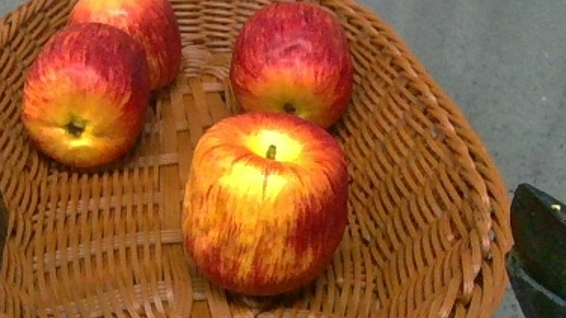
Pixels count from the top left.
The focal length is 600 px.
(1) Robot, how far are your fingertips from the red apple at (290, 53)?
Solution: 22.2 cm
